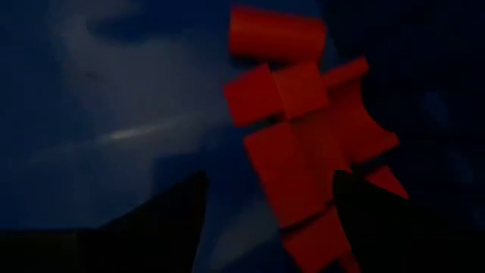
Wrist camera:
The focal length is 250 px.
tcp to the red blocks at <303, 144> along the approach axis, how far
5.4 cm ahead.

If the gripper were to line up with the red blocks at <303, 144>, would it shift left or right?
I'm going with right.

